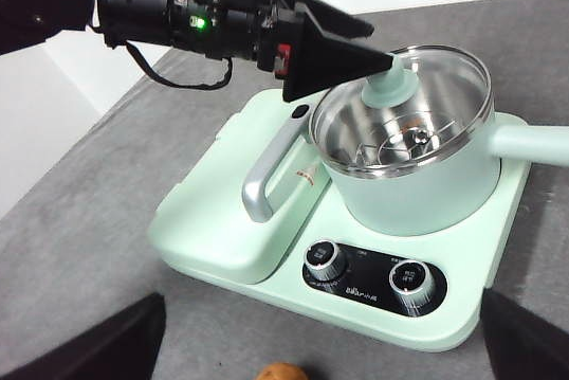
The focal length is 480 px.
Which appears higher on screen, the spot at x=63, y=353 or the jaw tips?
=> the jaw tips
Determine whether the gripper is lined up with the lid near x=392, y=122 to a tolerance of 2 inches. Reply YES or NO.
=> NO
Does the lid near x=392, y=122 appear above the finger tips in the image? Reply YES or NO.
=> YES
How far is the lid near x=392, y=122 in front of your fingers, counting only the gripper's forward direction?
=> roughly 11.7 inches
